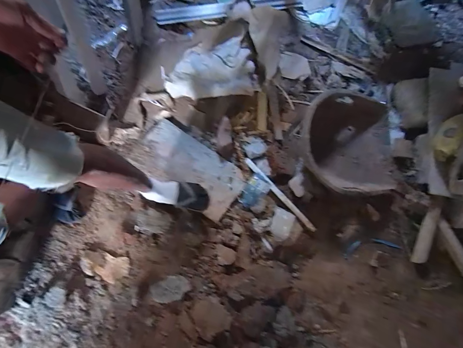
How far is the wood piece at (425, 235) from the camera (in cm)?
96.0
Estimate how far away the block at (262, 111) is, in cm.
106.6
